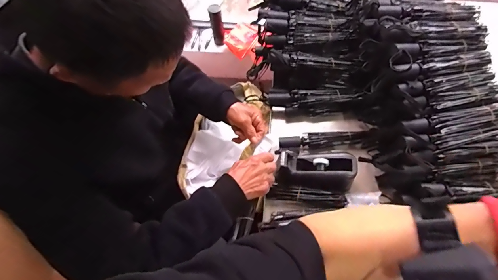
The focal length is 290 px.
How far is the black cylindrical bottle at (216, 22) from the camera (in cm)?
146.9
